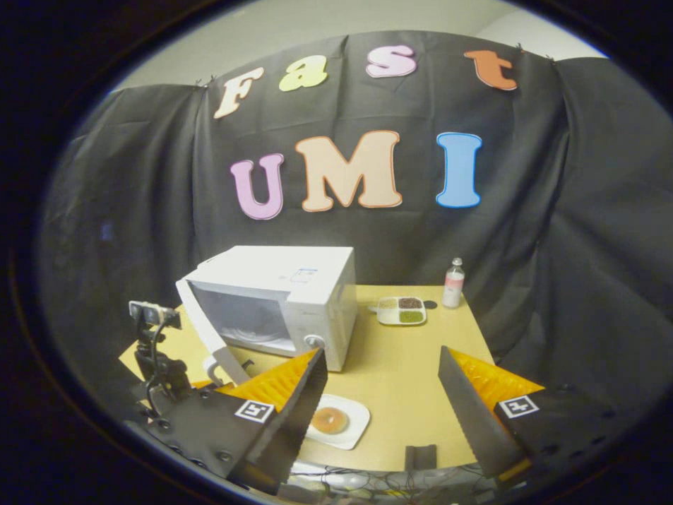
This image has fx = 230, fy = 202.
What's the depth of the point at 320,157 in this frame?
75.3 centimetres
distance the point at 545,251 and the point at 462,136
60.2 centimetres
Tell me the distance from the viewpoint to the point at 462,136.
58.6 centimetres
